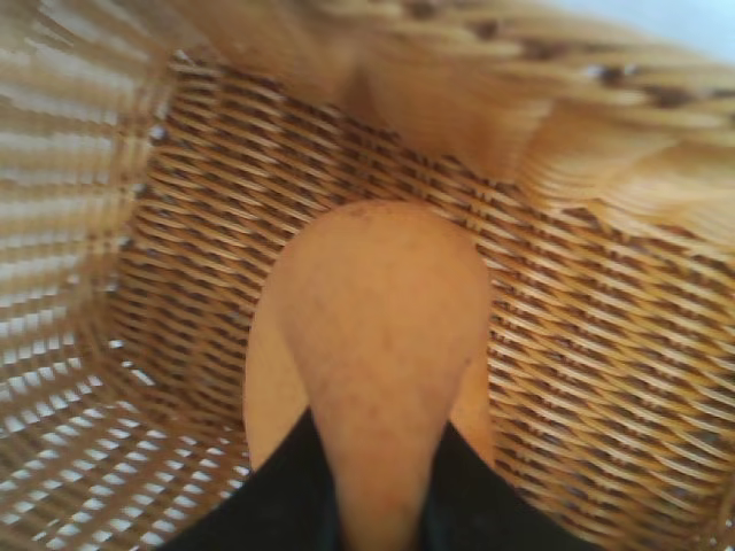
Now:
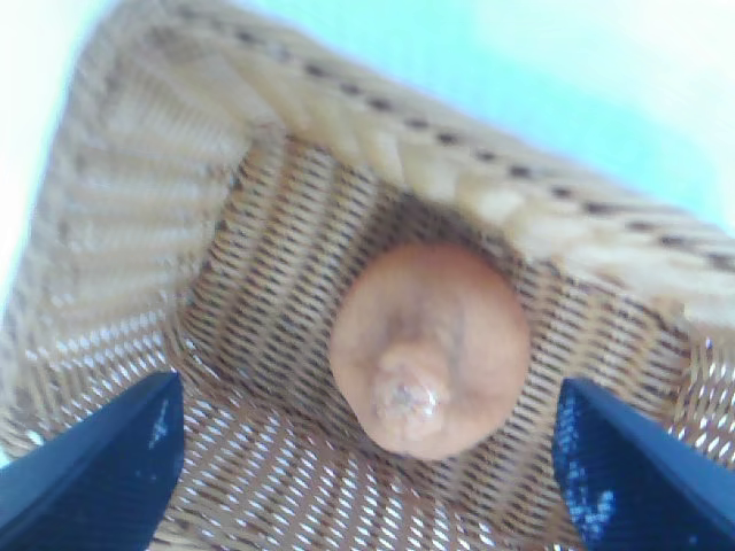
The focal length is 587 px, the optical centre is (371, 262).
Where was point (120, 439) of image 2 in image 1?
on the gripper
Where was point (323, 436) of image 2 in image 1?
hidden
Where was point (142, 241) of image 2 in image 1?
[29, 208]
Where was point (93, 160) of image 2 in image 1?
out of view
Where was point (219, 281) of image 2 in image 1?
[147, 263]
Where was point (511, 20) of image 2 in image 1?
out of view
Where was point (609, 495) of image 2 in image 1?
on the gripper
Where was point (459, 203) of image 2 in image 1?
[453, 134]
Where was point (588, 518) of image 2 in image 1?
on the gripper
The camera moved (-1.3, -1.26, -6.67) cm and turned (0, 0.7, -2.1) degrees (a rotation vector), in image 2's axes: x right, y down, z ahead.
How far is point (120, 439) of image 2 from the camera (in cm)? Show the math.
In image 1: it moves with the camera, so can't triangulate
Depth by eye ≈ 9.2 cm
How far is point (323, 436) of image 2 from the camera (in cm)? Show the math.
In image 1: hidden, so can't triangulate
Depth by eye ≈ 28.7 cm
